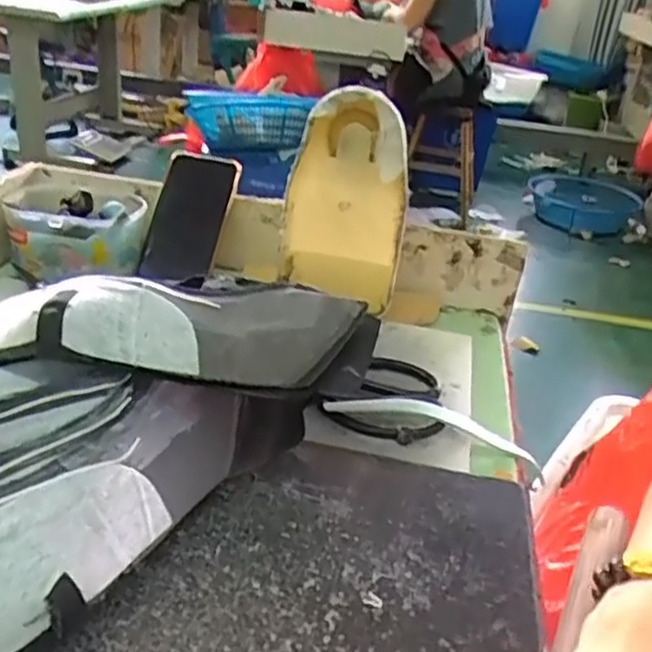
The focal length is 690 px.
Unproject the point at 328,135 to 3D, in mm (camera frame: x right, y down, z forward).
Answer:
(2, -161, 587)

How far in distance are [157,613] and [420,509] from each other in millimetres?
168

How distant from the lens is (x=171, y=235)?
0.700 meters

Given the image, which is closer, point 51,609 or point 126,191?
point 51,609

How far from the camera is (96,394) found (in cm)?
36.9

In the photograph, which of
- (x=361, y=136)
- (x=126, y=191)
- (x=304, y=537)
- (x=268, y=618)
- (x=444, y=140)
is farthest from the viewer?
(x=444, y=140)

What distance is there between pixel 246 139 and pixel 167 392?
5.937 feet

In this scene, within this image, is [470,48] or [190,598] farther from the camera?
[470,48]

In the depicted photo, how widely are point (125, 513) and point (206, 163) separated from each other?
431 millimetres

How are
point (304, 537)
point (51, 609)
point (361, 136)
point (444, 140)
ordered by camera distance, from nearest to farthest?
point (51, 609), point (304, 537), point (361, 136), point (444, 140)

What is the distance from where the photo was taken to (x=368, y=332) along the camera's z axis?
42.5 centimetres

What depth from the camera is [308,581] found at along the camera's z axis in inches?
14.82

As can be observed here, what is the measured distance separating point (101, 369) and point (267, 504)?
12.9 cm

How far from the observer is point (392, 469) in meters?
0.462

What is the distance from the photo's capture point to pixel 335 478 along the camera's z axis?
17.73 inches

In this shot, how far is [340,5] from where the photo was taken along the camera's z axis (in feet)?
7.913

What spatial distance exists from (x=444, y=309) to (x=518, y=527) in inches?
13.36

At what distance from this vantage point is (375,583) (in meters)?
0.380

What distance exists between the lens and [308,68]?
2219 millimetres

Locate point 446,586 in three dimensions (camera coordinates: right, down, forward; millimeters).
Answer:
(67, 144, 384)

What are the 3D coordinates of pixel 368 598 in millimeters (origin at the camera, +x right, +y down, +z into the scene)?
(23, 146, 371)

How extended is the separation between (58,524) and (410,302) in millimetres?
481

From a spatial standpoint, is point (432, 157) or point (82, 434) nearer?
point (82, 434)
